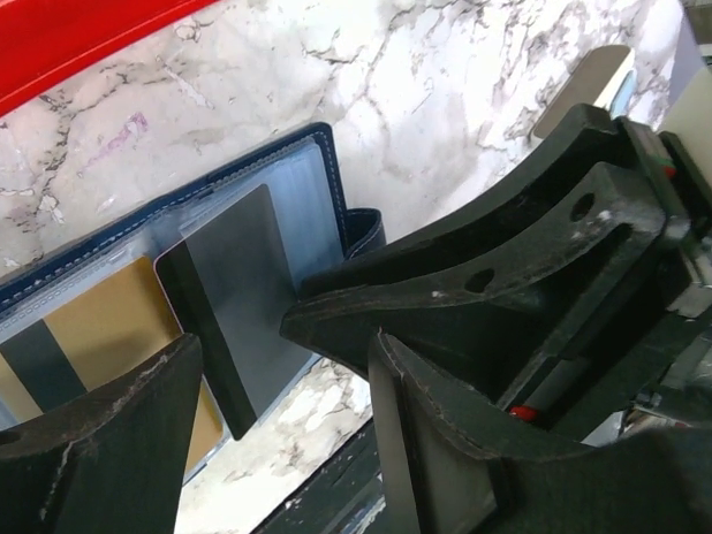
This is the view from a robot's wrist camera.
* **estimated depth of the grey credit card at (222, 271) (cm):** 17.1
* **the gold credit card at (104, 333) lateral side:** left
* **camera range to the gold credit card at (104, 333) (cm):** 14.9
